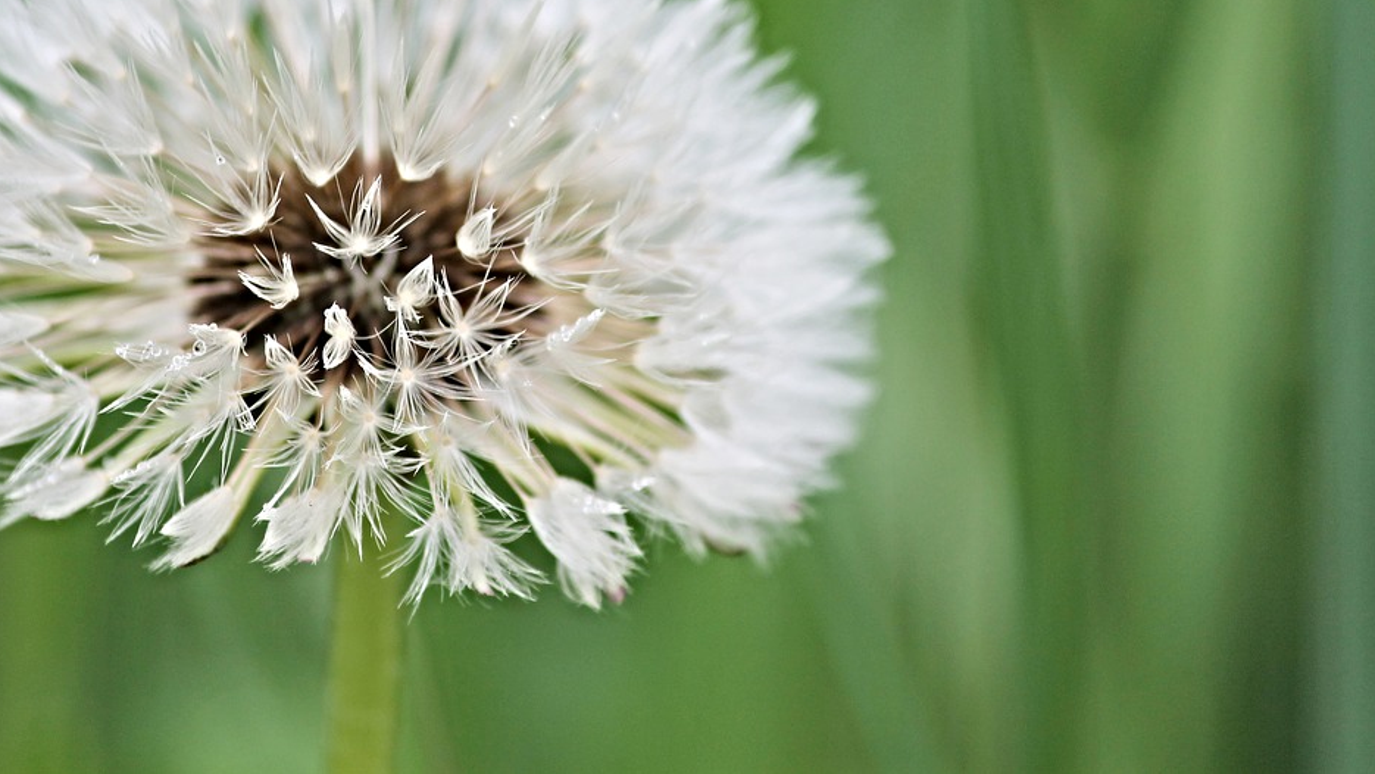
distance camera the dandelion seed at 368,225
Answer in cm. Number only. 12.3
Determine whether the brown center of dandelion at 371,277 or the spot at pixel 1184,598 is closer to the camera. brown center of dandelion at 371,277
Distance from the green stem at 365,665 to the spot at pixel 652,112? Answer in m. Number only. 0.029
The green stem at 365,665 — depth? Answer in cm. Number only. 11.6
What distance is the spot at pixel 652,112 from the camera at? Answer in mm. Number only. 130
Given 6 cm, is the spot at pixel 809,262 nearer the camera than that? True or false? false
